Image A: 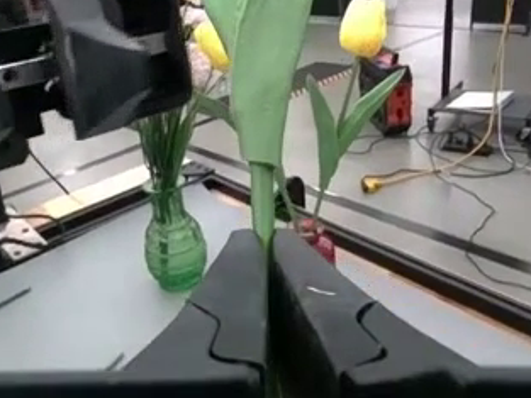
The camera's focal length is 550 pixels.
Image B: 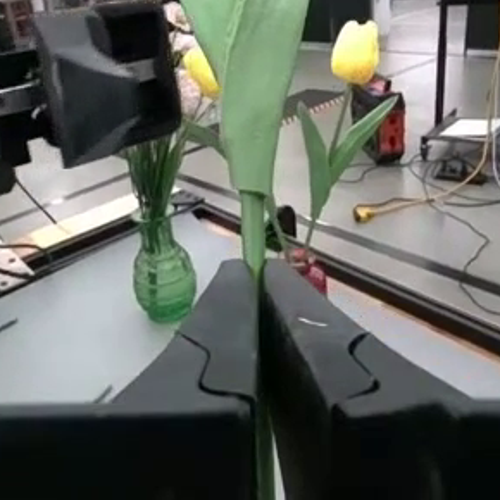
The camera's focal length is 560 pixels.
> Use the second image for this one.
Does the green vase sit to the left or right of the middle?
Left
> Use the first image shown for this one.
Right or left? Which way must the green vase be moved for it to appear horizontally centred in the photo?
Right
